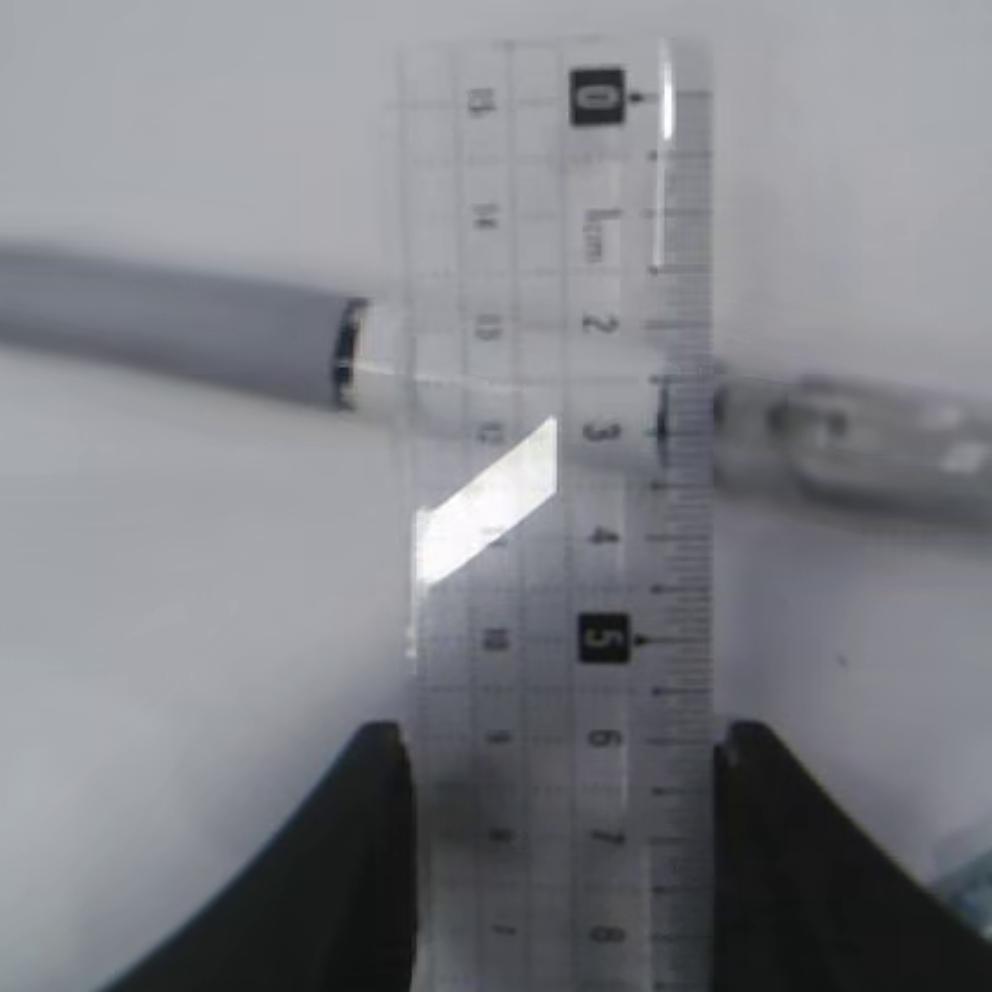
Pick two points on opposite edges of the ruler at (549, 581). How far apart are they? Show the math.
Actual size: about 3.0 cm
Edges: (410, 583), (710, 579)
Size in pixels = sqrt((710 - 410)^2 + (583 - 579)^2) = 300 px
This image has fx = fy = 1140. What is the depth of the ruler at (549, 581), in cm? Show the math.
Distance from the camera = focal length * actual size / size in pixels = 1140 * 3.0 / 300 = 11.4 cm
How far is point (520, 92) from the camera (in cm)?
11.4
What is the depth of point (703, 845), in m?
0.12
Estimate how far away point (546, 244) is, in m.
0.11
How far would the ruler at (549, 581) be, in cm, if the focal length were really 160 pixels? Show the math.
Distance from the camera = focal length * actual size / size in pixels = 160 * 3.0 / 300 = 1.6 cm
